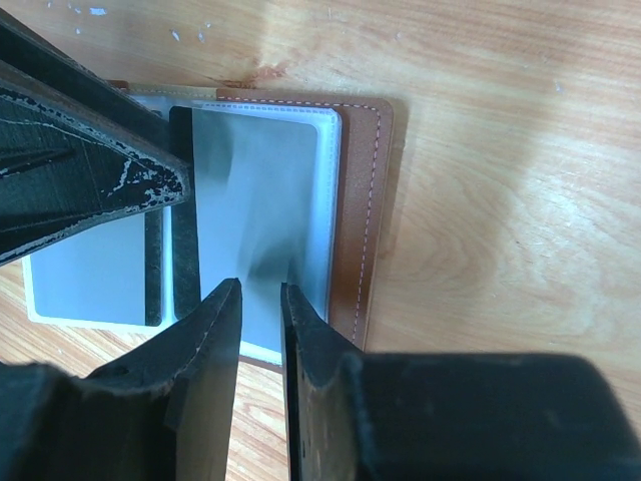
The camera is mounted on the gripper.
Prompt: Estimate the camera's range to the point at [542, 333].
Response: 5.2 in

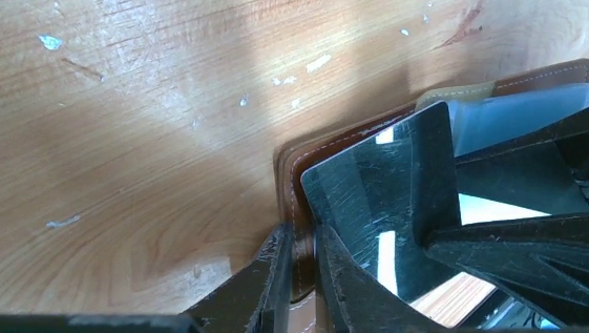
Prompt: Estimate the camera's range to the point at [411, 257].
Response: 6.8 in

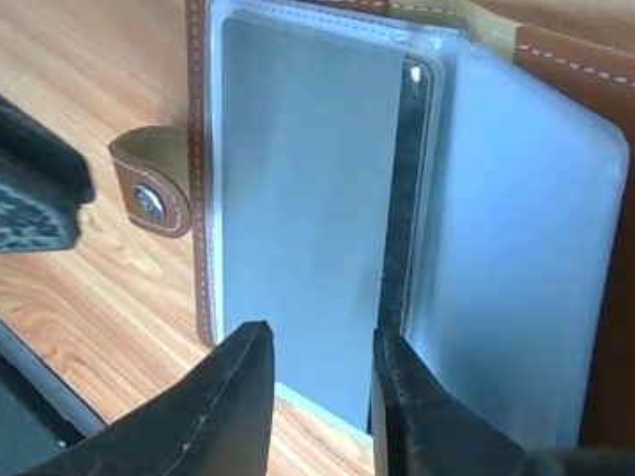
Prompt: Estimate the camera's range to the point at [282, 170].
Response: 6.5 in

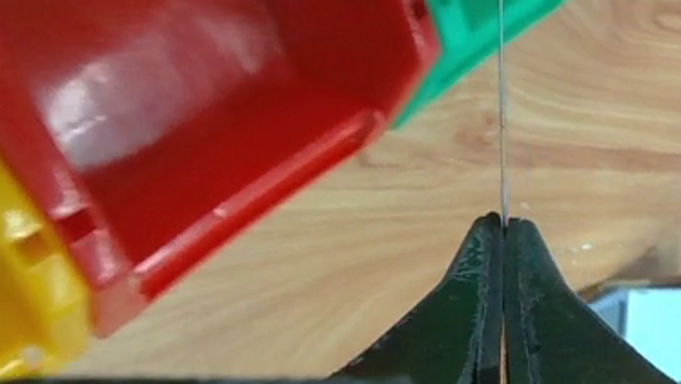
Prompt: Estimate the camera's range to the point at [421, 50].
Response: 9.5 in

